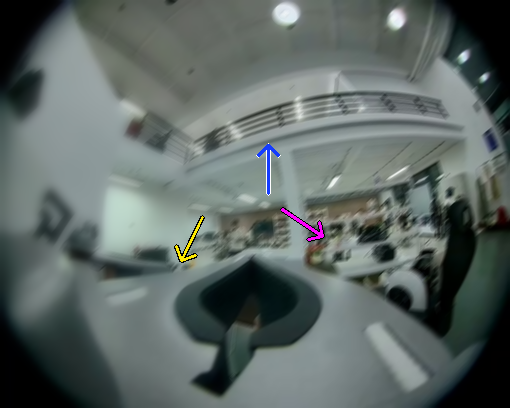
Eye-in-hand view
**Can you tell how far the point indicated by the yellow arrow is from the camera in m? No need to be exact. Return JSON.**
{"value_m": 3.3}

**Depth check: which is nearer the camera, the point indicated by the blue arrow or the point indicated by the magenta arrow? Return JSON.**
{"value": "point indicated by the magenta arrow"}

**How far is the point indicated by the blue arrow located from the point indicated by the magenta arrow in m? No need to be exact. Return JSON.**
{"value_m": 1.7}

